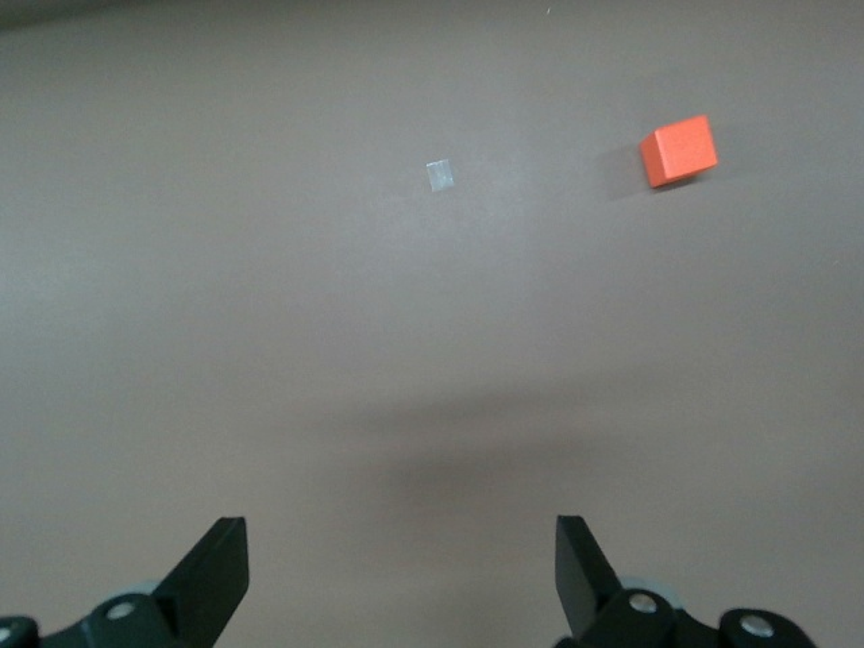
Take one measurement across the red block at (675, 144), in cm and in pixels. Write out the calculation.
Actual size ~ 5.1 cm
Opposite edges: (670, 125), (686, 177)
Size in the image = sqrt((686 - 670)**2 + (177 - 125)**2) = 54 px
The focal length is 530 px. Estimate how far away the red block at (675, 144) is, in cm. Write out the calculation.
Distance from the camera = focal length * actual size / size in the image = 530 * 5.1 / 54 = 50.1 cm
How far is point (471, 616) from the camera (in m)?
0.601
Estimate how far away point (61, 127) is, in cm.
57.9
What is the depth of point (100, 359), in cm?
60.3
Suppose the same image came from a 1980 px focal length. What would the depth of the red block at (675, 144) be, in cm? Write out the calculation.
Distance from the camera = focal length * actual size / size in the image = 1980 * 5.1 / 54 = 187.0 cm
